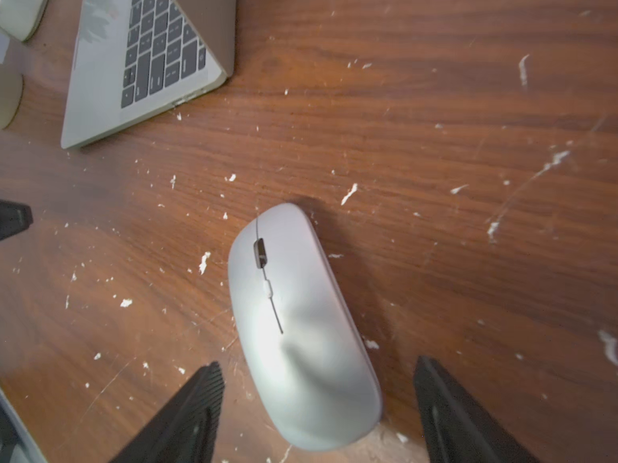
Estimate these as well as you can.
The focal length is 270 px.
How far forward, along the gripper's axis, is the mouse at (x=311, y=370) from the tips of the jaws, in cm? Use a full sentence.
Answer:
The approach-axis offset between the TCP and the mouse at (x=311, y=370) is 1.3 cm.
